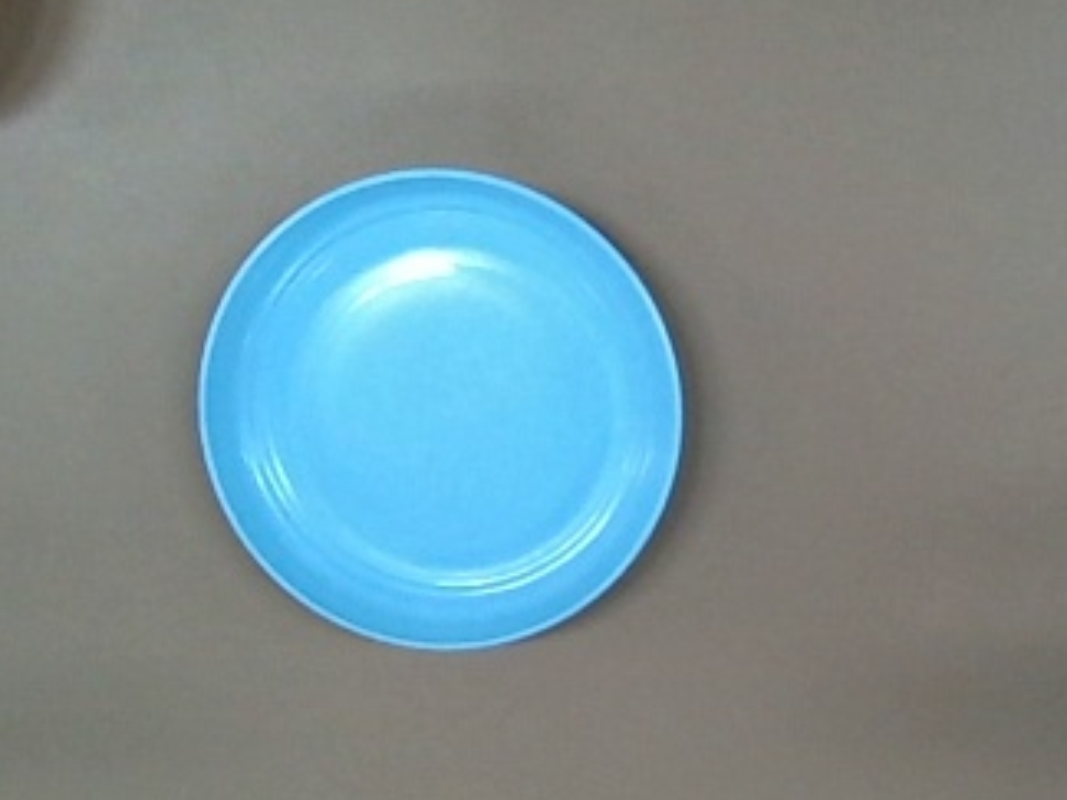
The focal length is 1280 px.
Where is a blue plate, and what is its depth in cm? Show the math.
Pixel: (442, 376)
Edge pixels: (202, 408), (680, 408)
Size in the image = 680 - 202 = 478 px
Actual size ~ 19.7 cm
Distance = focal length * actual size / size in the image = 1280 * 19.7 / 478 = 52.8 cm
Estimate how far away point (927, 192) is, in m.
0.522
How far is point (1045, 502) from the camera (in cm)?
54.0
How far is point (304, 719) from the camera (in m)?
0.565
